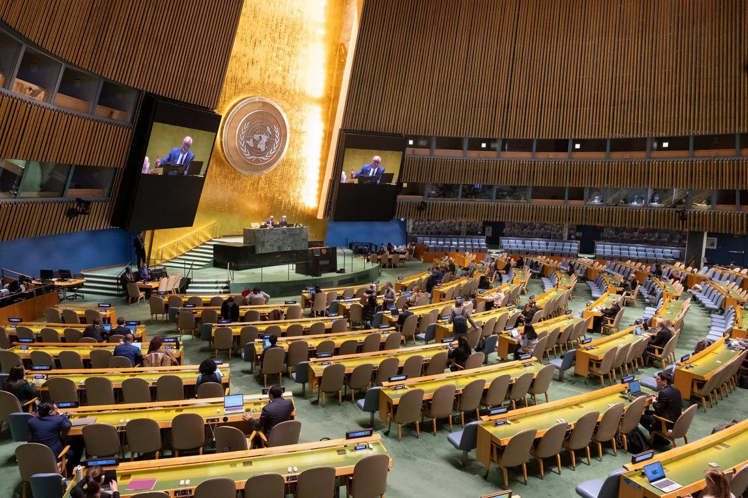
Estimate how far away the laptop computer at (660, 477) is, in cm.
466.4
